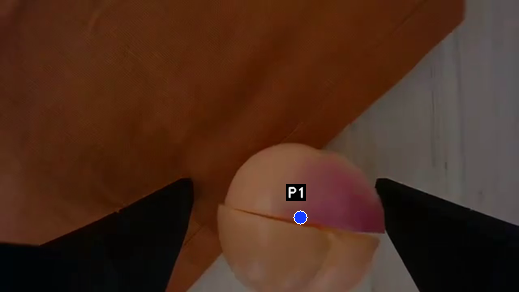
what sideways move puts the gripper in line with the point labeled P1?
right: 0.001m

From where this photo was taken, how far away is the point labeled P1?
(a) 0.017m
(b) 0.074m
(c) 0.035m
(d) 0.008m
(b)

